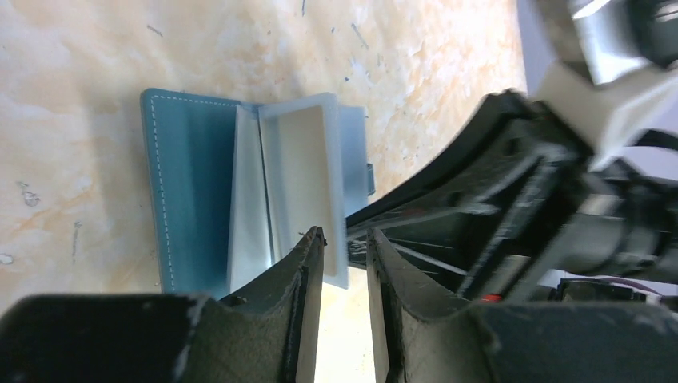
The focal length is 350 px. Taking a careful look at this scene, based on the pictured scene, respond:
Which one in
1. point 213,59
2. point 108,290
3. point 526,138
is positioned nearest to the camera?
point 526,138

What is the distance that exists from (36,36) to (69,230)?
0.259ft

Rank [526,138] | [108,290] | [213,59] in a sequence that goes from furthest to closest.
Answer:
[213,59] > [108,290] > [526,138]

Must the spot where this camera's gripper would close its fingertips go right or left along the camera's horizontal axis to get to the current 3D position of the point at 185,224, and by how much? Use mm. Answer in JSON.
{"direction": "left", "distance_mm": 82}

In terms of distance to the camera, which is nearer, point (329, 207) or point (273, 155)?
point (329, 207)

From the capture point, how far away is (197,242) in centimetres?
18.2

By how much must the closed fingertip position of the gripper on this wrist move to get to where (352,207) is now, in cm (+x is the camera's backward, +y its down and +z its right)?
(-9.0, -0.9, 0.6)

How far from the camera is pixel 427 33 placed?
337mm

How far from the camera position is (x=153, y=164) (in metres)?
0.165

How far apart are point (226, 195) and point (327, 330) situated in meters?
0.129

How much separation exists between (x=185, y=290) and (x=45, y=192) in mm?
75

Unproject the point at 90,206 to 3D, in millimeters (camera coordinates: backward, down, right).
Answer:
(-150, 6, -111)

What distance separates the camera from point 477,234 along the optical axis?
0.168m

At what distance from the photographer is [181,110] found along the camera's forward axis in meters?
0.174

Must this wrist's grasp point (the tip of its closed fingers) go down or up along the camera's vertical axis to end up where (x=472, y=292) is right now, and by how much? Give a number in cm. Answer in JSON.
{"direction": "down", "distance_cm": 3.1}

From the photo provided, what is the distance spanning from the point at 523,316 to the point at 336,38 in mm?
252

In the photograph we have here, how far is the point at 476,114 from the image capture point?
6.64 inches

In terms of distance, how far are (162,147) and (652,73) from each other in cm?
20.4

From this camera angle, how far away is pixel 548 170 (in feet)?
0.442

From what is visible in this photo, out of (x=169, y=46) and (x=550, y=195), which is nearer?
(x=550, y=195)

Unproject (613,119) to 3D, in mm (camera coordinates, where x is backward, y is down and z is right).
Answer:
(-125, -27, 99)

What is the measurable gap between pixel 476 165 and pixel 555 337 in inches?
5.14

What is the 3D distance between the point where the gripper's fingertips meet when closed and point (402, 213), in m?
0.036

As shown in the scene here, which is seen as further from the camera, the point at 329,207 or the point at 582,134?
the point at 329,207

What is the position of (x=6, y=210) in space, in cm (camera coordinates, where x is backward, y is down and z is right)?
(-13.1, 0.7, -13.0)

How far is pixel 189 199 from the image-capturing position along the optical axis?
7.03 inches

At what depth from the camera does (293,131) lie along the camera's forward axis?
0.181 m
